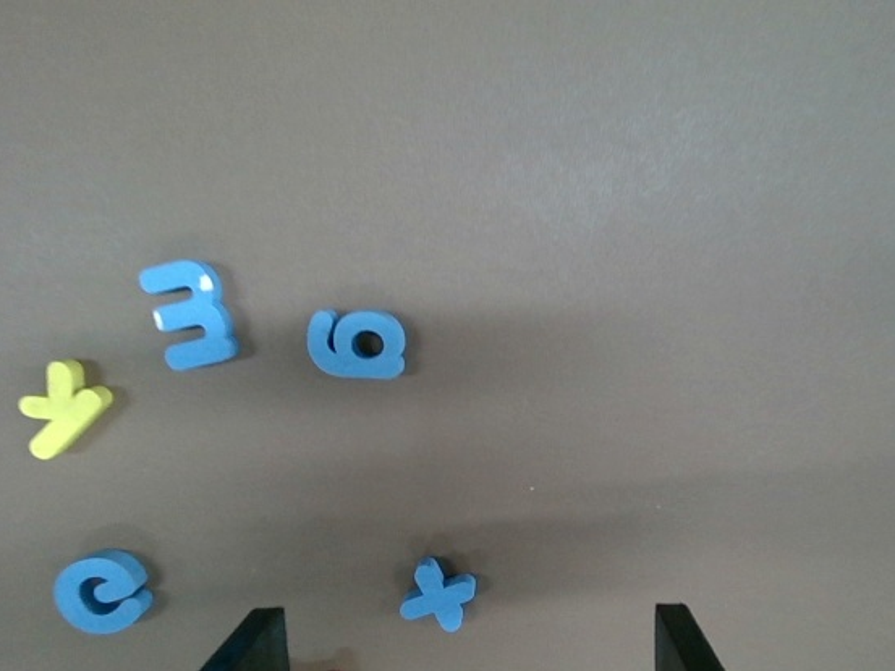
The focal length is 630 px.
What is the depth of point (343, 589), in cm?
24.4
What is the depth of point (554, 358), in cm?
22.6
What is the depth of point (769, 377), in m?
0.23
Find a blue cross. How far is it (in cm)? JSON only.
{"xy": [436, 595], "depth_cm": 23.8}
